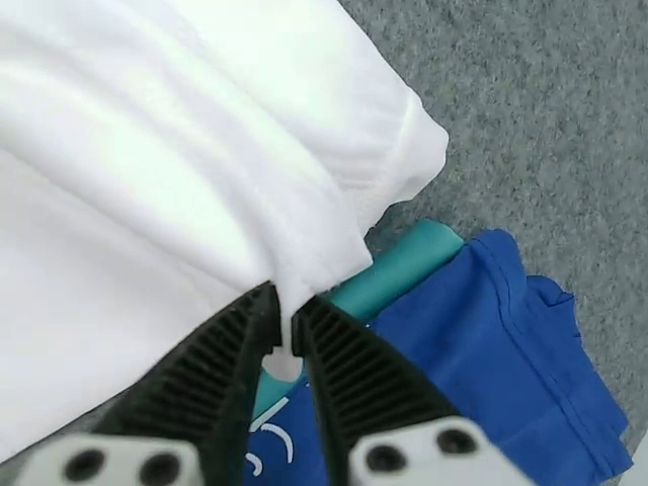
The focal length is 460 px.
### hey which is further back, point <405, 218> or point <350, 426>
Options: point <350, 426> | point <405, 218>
point <405, 218>

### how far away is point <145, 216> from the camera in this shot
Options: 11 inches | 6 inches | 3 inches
6 inches

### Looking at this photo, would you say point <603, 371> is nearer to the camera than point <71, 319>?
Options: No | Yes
No

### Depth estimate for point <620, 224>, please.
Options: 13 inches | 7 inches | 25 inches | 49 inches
13 inches

